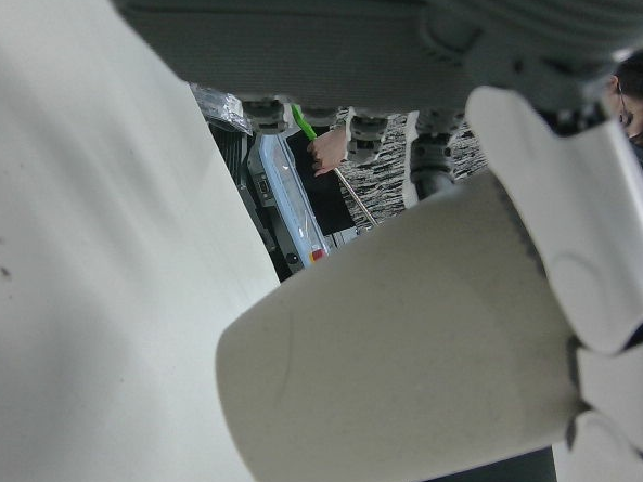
Point (390, 17) is at a depth of 0.075 m.
From the camera's viewpoint, the farther of point (119, 271) and point (286, 67) is point (119, 271).
The distance from the camera to point (397, 3) is 0.073 m.
